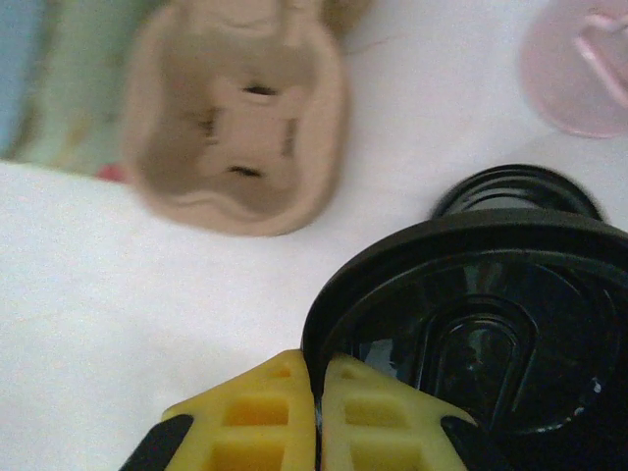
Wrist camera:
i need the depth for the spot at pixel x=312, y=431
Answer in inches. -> It's 2.4 in away.
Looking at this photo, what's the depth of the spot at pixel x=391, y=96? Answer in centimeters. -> I'd say 24.8 cm.
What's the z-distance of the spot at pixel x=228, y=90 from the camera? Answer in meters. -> 0.213 m, roughly.
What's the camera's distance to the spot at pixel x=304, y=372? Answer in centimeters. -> It's about 8.0 cm away.
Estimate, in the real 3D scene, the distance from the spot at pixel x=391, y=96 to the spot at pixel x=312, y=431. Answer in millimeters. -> Looks like 228 mm.
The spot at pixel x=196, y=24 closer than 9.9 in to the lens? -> yes
